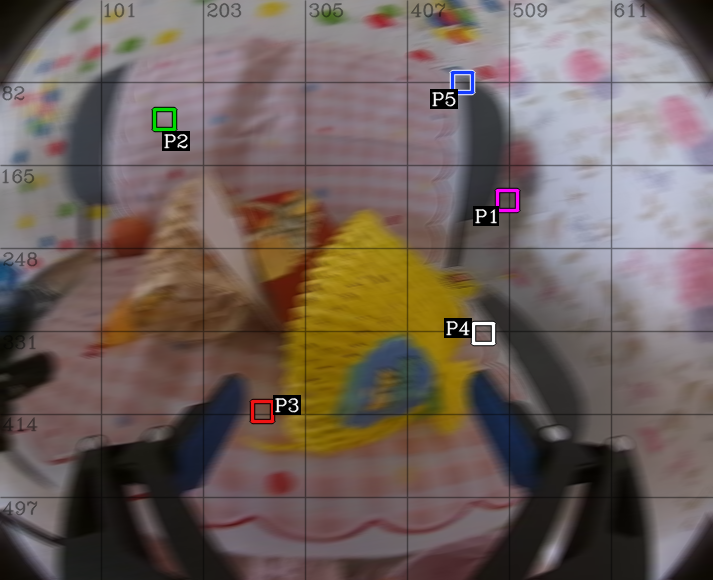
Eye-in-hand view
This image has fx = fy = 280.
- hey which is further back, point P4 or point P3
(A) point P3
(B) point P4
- (B)
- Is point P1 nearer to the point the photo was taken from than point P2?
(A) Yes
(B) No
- (B)
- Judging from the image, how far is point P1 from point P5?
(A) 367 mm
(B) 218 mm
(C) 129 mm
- (A)
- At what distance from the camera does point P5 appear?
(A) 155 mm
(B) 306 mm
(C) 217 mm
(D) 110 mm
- (B)
